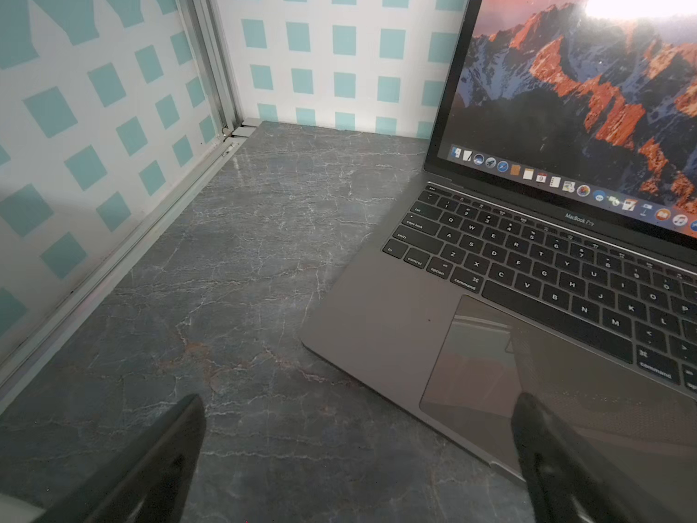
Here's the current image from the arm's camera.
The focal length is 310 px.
fingertips to the laptop: 23.8 centimetres.
